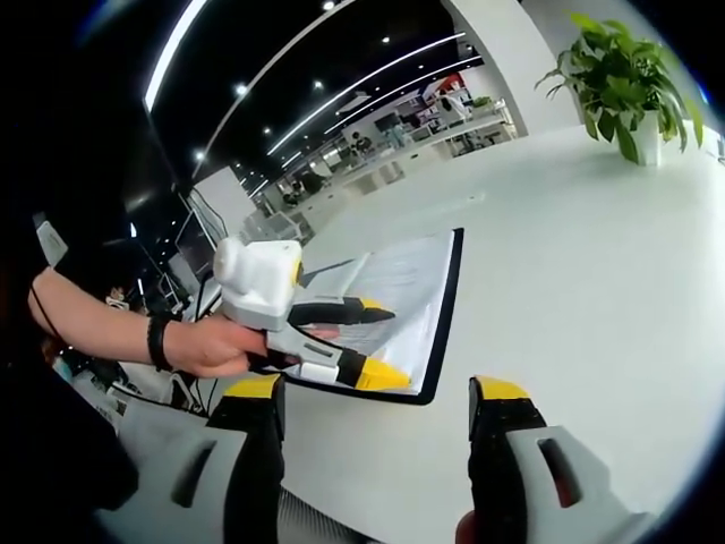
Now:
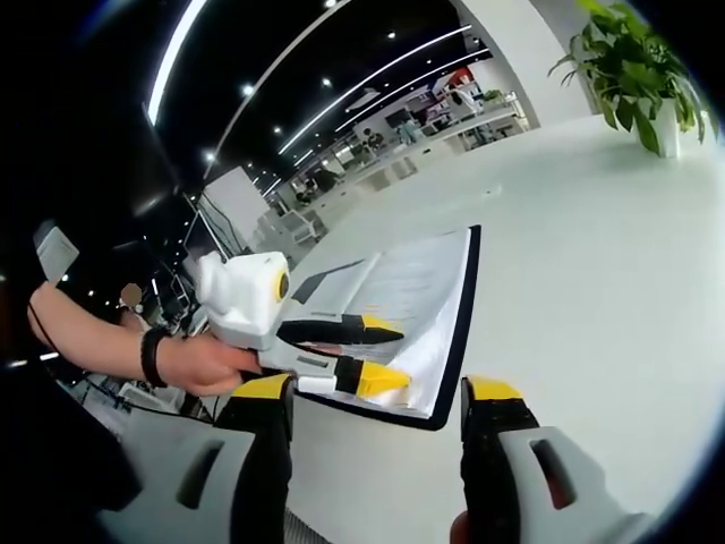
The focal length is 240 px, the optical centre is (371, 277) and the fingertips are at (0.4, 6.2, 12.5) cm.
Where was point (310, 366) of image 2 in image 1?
[315, 354]
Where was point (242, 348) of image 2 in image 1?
[255, 329]
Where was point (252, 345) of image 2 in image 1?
[266, 325]
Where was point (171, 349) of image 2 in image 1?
[179, 331]
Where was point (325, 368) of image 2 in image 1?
[329, 358]
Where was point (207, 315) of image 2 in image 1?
[216, 302]
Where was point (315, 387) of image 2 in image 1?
[317, 374]
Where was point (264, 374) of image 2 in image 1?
[267, 360]
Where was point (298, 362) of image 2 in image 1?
[304, 348]
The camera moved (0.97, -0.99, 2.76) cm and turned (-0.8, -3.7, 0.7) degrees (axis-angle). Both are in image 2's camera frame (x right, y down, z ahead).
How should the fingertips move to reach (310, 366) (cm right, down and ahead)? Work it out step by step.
In image 1: (315, 354)
Lens distortion: too large to triangulate
Depth by eye ≈ 18.2 cm
Right of the camera ≈ -4.9 cm
Down from the camera ≈ 7.3 cm
From the fingertips = (right, down, depth) - fingertips = (-4.9, 7.3, 18.2) - (0.4, 6.2, 12.5) = (-5.3, 1.1, 5.7) cm
Is that point where the fingertips would close? no
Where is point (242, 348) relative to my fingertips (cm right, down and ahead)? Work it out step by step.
In image 1: (255, 329)
Lens distortion: too large to triangulate
Depth by eye ≈ 18.1 cm
Right of the camera ≈ -11.2 cm
Down from the camera ≈ 6.2 cm
From the fingertips = (right, down, depth) - fingertips = (-11.2, 6.2, 18.1) - (0.4, 6.2, 12.5) = (-11.6, 0.0, 5.6) cm
Is that point where the fingertips would close? no
